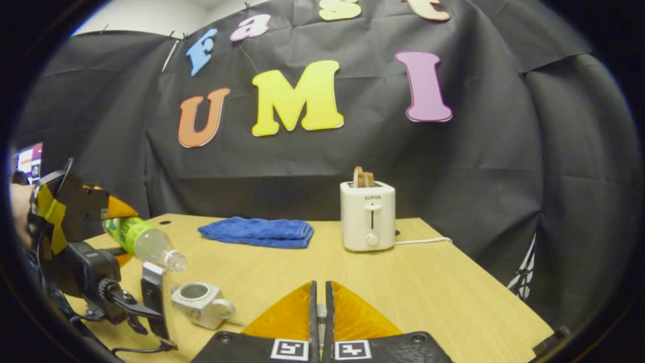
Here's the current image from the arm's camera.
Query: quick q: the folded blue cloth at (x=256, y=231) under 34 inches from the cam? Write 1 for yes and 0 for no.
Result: 1
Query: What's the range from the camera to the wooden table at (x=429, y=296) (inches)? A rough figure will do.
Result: about 10 inches
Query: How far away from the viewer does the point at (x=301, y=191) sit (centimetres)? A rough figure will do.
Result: about 75 centimetres
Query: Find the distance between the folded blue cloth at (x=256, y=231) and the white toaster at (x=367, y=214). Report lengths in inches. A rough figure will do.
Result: about 13 inches
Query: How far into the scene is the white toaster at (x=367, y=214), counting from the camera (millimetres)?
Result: about 460 millimetres
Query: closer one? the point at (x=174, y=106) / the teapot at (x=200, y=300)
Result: the teapot at (x=200, y=300)
